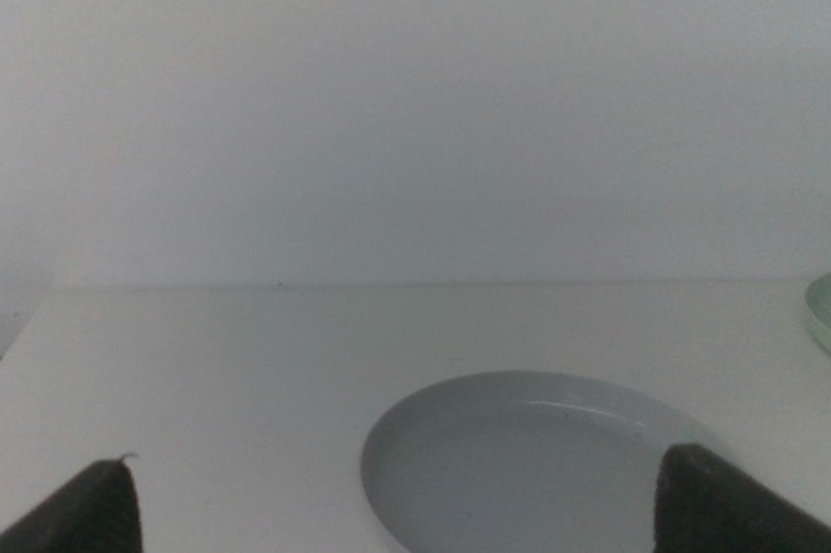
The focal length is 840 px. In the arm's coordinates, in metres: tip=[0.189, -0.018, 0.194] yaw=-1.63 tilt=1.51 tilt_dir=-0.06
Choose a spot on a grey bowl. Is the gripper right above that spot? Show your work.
Grey bowl: at (540, 494)
Where the gripper would land: below the image
Offset right in the image ≈ 0.081 m
Offset up in the image ≈ 0.231 m
Image right, in the arm's axes = (cos(yaw), sin(yaw)) = (cos(-1.63), sin(-1.63)) = (-0.059, -0.998)
Image up, in the arm's axes = (-sin(yaw), cos(yaw)) = (0.998, -0.059)
Move = offset right × image right + offset up × image up = 0.081 × (-0.059, -0.998) + 0.231 × (0.998, -0.059) = (0.226, -0.094) m
Target = tip + move = (0.189, -0.018) + (0.226, -0.094) = (0.415, -0.112) m
Distance to move = √(0.226² + (-0.094)²) = 0.245 m
Lined up (within 0.02 m)? 0.245 ≥ 0.02, so no
